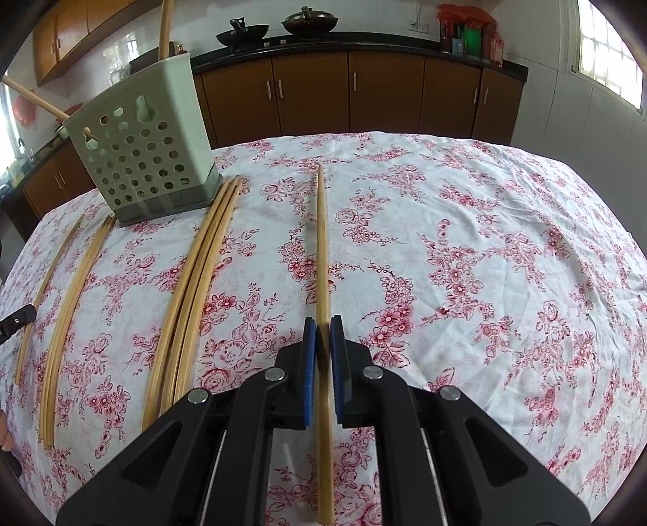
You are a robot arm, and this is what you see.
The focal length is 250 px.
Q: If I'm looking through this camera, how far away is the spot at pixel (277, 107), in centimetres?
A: 108.3
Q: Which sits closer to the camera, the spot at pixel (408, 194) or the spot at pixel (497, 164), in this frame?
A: spot at pixel (408, 194)
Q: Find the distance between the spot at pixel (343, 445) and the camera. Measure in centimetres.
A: 8.8
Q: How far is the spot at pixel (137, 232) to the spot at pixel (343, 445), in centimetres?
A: 24.6
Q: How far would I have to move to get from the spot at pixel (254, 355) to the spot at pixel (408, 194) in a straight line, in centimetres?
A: 17.7
